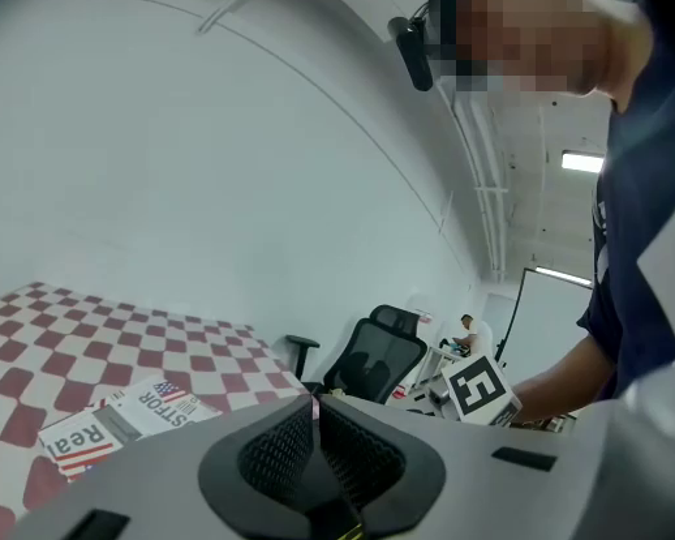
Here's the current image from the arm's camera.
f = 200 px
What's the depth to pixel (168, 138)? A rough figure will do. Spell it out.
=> Fifty-five centimetres.
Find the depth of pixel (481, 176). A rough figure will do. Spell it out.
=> One hundred eighty-six centimetres.
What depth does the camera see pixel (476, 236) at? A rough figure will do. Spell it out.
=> Three hundred twenty-two centimetres.
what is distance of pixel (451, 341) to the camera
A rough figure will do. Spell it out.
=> Two hundred ninety-four centimetres.
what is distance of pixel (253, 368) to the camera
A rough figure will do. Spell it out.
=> Fifty-two centimetres.
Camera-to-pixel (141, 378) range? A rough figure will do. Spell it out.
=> Twenty-six centimetres.
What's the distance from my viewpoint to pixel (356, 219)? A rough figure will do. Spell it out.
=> One hundred twenty-nine centimetres.
